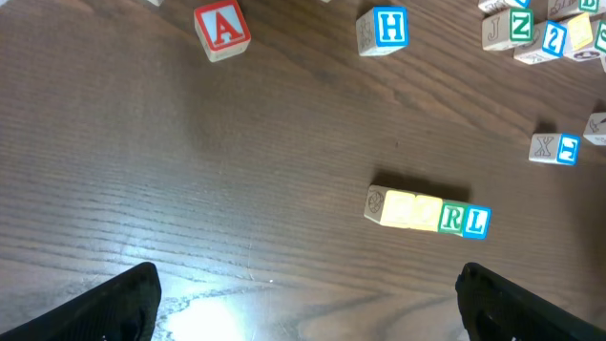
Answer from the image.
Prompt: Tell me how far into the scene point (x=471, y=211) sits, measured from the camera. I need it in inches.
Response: 11.2 in.

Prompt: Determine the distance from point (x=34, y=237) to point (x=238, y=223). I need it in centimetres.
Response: 13.7 cm.

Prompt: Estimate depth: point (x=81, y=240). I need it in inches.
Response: 8.7 in.

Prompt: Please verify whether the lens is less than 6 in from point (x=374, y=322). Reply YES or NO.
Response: NO.

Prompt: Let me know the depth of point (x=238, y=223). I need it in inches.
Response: 9.9 in.

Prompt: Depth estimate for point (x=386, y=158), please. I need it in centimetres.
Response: 28.8 cm.

